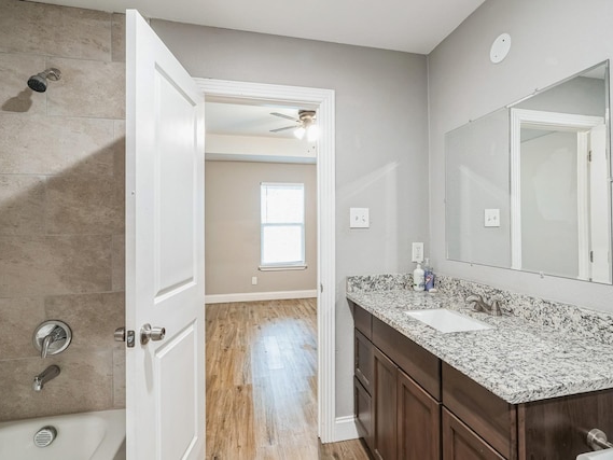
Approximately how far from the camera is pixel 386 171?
2.02 metres

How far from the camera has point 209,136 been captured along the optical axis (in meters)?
4.68

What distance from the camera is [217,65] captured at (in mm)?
1834

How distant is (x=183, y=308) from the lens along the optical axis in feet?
5.04

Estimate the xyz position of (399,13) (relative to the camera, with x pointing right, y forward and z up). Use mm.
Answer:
(496, 1674, 1151)

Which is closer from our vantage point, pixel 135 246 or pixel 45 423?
pixel 135 246

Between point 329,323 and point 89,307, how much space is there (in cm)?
128

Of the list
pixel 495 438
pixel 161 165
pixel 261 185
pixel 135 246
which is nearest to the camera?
pixel 495 438

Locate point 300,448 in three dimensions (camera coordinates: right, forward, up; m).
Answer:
(-0.03, 1.88, -1.29)

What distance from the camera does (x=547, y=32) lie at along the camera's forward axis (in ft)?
4.15

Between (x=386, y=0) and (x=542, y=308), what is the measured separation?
1.61 meters

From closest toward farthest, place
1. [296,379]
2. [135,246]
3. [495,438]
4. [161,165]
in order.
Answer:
1. [495,438]
2. [135,246]
3. [161,165]
4. [296,379]

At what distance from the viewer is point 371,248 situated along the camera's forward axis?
1998 mm

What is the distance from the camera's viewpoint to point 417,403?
4.02ft

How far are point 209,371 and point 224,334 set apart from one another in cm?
99

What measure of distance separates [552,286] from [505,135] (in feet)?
2.40

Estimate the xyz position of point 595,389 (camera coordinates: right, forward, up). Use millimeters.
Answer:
(751, 794, -414)

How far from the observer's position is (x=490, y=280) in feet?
5.19

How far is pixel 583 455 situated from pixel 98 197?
212 centimetres

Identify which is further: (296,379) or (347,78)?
(296,379)

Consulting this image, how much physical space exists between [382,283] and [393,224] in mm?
385

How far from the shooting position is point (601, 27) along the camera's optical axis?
3.50 feet

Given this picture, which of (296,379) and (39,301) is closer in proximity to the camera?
(39,301)
